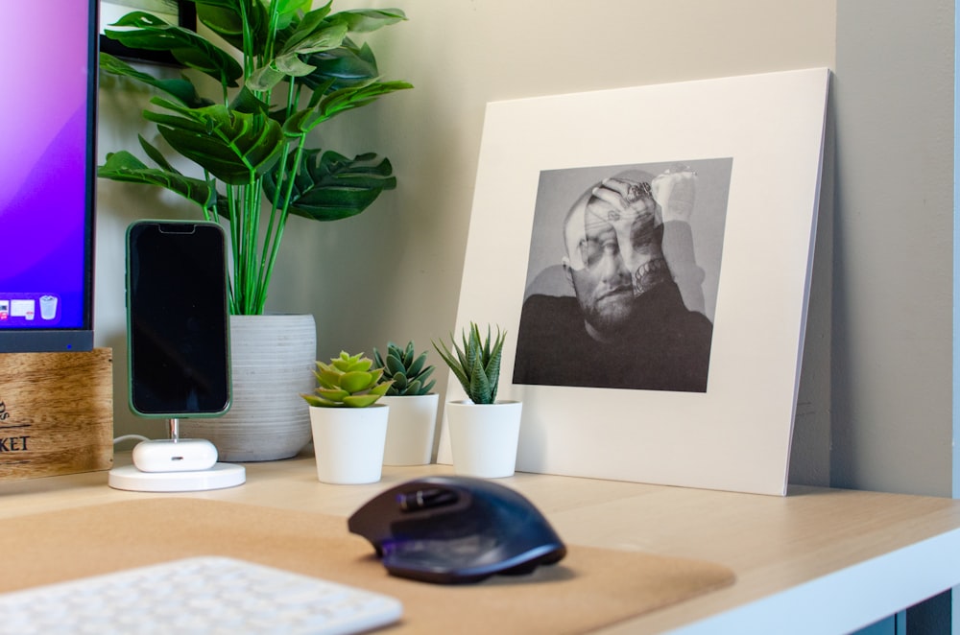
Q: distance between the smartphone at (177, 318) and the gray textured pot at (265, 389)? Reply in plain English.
13.5 cm or so.
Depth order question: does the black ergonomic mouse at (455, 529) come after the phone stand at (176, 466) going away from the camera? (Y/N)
N.
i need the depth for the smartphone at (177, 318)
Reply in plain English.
About 119.8 cm from the camera.
